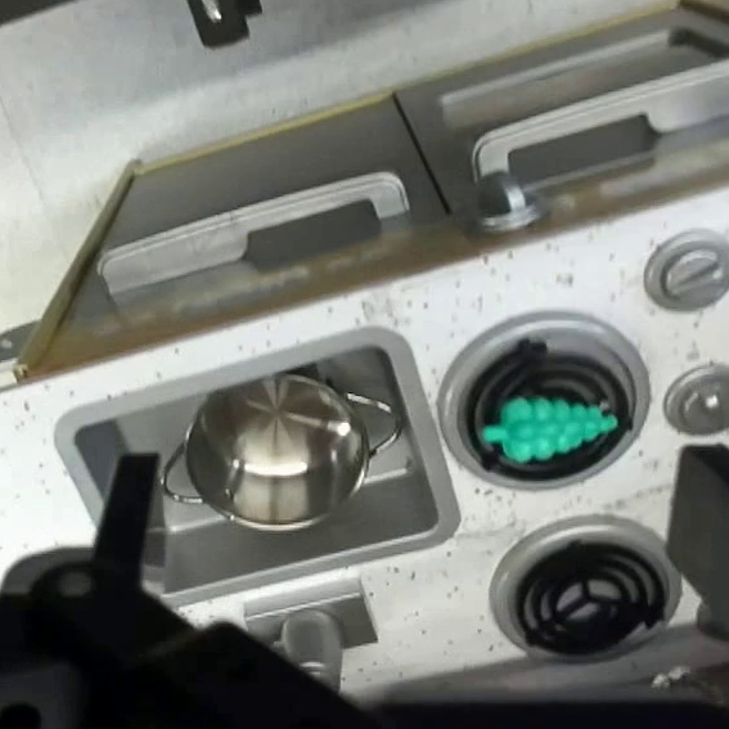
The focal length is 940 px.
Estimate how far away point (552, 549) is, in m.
0.689
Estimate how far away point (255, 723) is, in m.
0.083
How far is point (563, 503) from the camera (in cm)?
67.9
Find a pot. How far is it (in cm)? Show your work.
Position in the image: (278, 451)
Edges: (191, 423), (363, 480)
Size in the image = √((363 - 191)² + (480 - 423)²) = 181 px
Real size ≈ 13.1 cm
Distance = focal length × real size / size in the image = 940 × 13.1 / 181 = 68.0 cm
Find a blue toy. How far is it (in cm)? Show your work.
Position in the image: (549, 430)
Edges: (478, 437), (616, 418)
Size in the image = √((616 - 478)² + (437 - 418)²) = 139 px
Real size ≈ 8.7 cm
Distance = focal length × real size / size in the image = 940 × 8.7 / 139 = 58.8 cm
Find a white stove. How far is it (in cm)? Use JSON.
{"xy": [451, 607], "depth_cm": 72.8}
